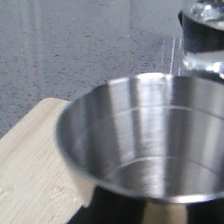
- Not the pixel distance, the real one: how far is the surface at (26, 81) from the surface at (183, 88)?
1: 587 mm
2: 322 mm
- 2
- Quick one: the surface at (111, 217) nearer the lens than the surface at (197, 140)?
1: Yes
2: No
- 1
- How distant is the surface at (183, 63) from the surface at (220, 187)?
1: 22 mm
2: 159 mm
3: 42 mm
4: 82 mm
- 4
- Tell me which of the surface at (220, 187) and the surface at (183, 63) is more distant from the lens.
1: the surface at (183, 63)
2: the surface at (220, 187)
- 1
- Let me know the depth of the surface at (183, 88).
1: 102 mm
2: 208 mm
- 1
